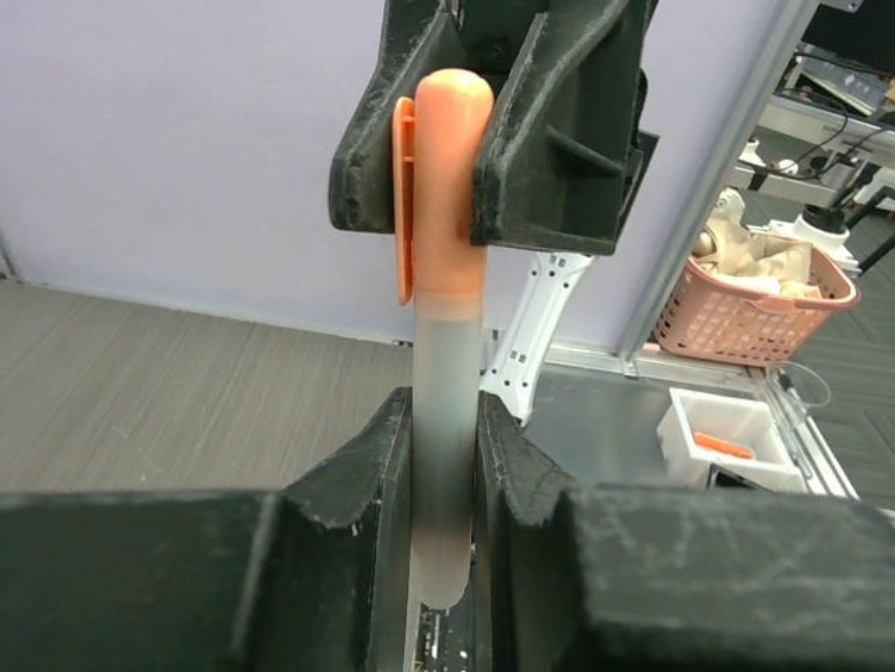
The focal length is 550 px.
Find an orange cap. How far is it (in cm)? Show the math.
Location: (437, 136)
Endpoints: (443, 70), (443, 297)
Span in pixels = 297 − 70 = 227 px
True span ≈ 4.0 cm
Distance = focal length × true span ÷ span in pixels = 550 × 4.0 ÷ 227 = 9.7 cm
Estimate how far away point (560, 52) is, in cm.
11.5
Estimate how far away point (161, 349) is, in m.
0.776
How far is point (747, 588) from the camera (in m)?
0.031
